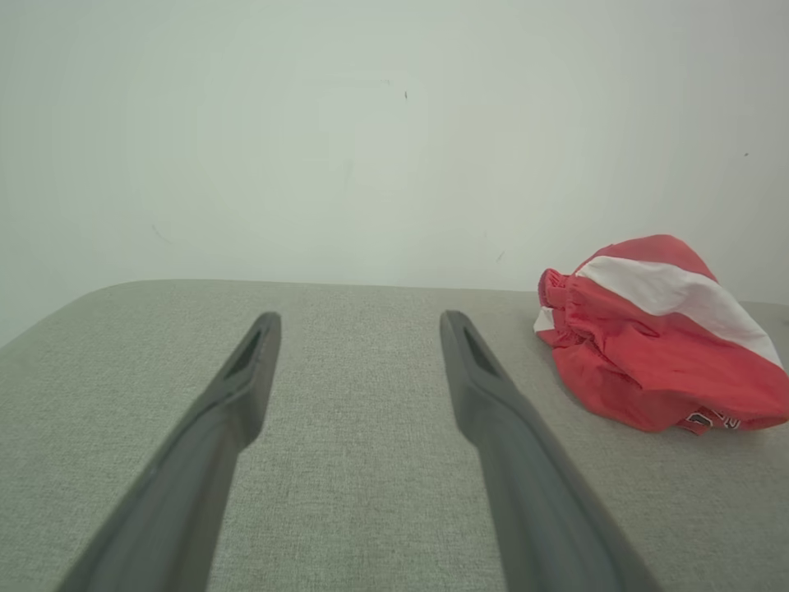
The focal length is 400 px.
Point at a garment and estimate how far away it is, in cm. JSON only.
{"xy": [660, 337], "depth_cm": 28.1}
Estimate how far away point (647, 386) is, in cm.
26.0
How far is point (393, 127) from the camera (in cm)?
60.0
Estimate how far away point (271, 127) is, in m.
0.60
